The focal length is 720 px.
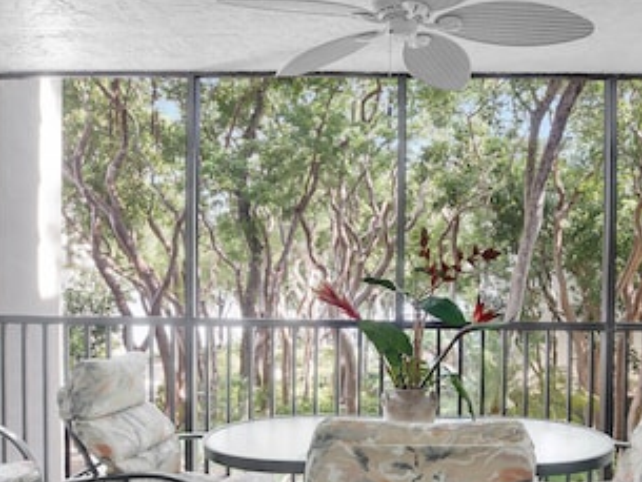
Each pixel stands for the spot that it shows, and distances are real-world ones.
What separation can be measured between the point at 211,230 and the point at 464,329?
16.3 feet

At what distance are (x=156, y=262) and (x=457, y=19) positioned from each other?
5.87 m

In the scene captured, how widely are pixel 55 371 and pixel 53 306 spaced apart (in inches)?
19.3

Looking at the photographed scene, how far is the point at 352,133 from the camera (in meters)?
6.91

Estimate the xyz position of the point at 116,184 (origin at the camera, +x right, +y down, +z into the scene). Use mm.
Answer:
(-2021, -555, 7540)

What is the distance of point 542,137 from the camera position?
691 cm

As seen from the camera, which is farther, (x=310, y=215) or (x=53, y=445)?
(x=310, y=215)

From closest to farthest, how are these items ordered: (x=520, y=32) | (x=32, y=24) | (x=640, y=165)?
(x=520, y=32), (x=32, y=24), (x=640, y=165)

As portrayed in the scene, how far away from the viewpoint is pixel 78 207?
7666 mm

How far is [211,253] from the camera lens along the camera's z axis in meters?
7.37

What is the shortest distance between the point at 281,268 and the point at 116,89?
2.41m

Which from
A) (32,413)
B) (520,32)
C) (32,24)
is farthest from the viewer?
(32,413)

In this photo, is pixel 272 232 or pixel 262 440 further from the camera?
pixel 272 232

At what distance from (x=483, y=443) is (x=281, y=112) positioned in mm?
5702

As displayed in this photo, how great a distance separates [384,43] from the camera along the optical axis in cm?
350

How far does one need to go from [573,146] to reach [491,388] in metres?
2.57

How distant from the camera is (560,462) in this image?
216 centimetres

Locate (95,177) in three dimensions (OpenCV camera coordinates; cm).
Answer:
(-224, -62, 759)

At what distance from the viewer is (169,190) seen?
755cm

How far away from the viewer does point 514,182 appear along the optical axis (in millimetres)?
6933

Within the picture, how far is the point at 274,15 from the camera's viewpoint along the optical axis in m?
3.27

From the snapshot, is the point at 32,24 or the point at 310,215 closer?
the point at 32,24

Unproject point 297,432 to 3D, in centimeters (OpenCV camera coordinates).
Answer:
(-8, 71, 265)
